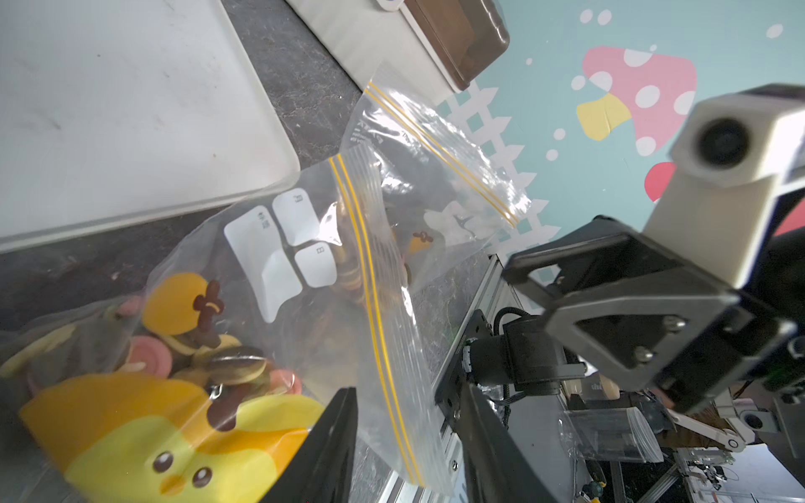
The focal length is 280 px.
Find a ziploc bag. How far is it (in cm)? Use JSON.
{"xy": [451, 201], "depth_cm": 26.3}
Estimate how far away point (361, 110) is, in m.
0.210
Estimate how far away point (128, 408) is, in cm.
12.1
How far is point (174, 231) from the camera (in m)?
0.202
